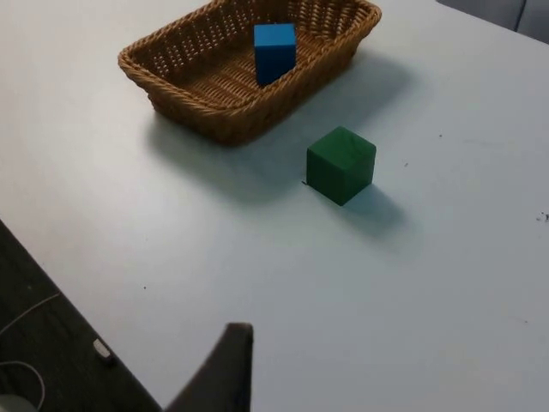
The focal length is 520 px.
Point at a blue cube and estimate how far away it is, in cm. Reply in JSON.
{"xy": [274, 51], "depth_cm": 61.9}
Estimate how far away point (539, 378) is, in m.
0.405
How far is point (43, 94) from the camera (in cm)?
67.2
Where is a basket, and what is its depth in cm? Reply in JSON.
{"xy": [184, 103], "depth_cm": 54.8}
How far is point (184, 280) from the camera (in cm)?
47.6
